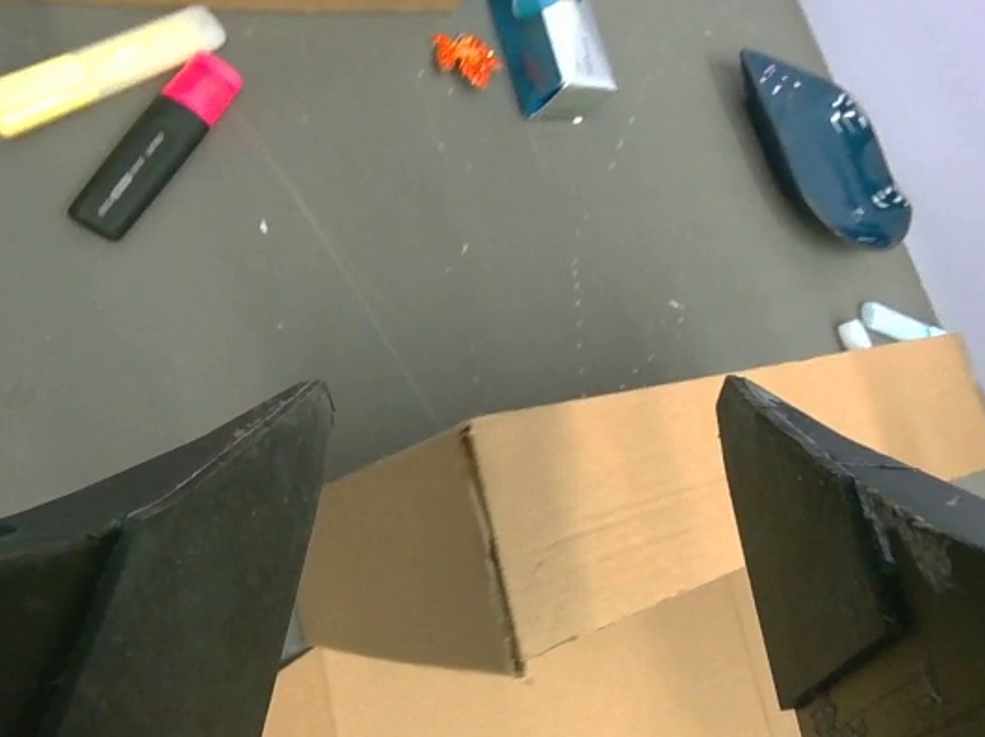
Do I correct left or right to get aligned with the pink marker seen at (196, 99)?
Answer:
left
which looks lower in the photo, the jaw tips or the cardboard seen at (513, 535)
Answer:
The cardboard seen at (513, 535).
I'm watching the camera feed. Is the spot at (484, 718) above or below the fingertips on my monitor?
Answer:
Below.
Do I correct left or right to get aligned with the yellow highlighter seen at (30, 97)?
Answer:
left
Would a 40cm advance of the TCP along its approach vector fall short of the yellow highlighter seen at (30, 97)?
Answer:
Nope.
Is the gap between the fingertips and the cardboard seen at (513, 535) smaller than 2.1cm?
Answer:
Nope.
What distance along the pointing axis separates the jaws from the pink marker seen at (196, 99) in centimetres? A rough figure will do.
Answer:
22
